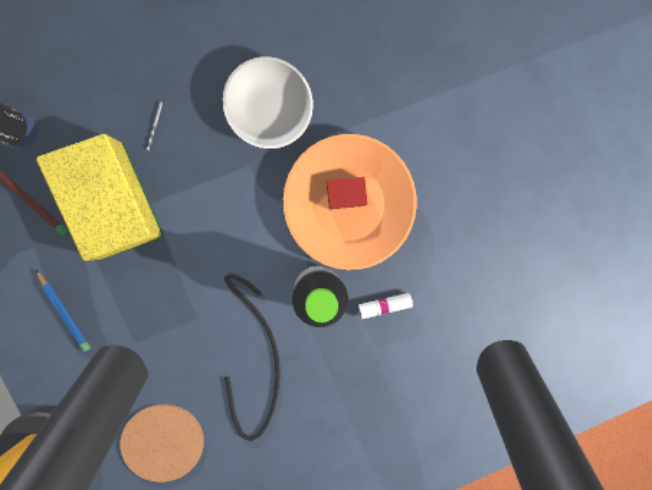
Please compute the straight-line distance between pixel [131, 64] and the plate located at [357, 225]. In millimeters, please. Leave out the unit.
314
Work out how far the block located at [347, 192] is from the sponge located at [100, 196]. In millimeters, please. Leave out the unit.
262
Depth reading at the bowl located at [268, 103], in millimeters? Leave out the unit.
442
